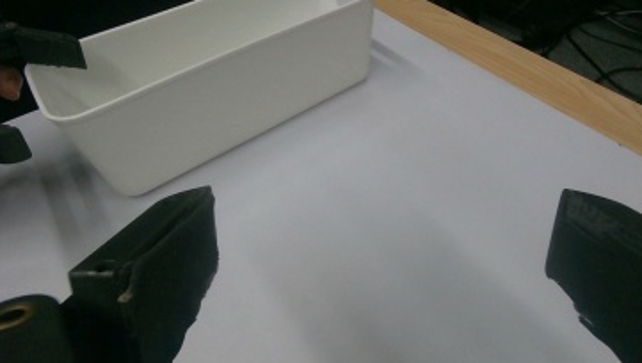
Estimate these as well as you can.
**Tell me how far into the scene pixel (x=159, y=118) sits, measured from the camera.**
Depth: 11.3 inches.

**Estimate the distance that separates pixel (x=159, y=118) and pixel (x=208, y=312).**
Straight line: 5.6 inches.

**Estimate the distance that separates pixel (x=288, y=267) and pixel (x=548, y=50).**
I'd say 63.3 inches.

**what is distance of pixel (x=502, y=201) to the camera**
11.9 inches, roughly.

**Tell me the distance from the viewpoint to pixel (x=548, y=50).**
Its depth is about 57.8 inches.

**depth from camera for pixel (x=288, y=267)**
11.0 inches, roughly.

**Can you measure pixel (x=502, y=201) to pixel (x=575, y=362)?**
4.8 inches or so.

